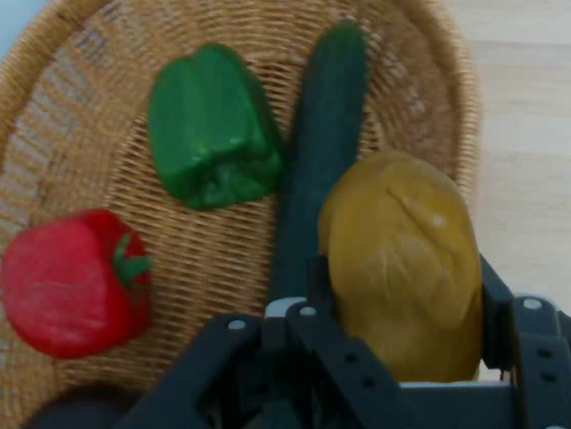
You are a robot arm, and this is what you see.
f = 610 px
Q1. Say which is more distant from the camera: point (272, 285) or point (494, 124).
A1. Point (494, 124).

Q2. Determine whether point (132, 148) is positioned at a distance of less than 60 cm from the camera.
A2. Yes.

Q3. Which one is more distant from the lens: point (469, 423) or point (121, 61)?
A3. Point (121, 61).

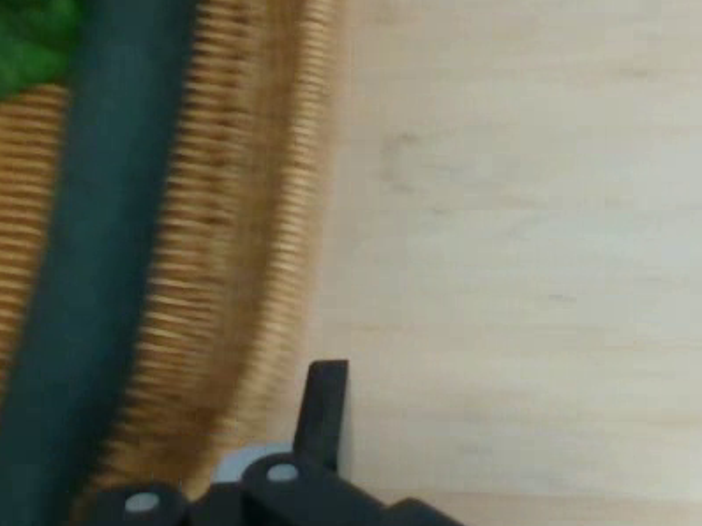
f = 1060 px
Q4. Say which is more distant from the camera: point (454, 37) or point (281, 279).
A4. Point (454, 37).

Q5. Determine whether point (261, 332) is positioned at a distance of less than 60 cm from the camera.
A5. Yes.

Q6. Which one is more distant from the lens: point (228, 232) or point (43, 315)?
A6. Point (228, 232).

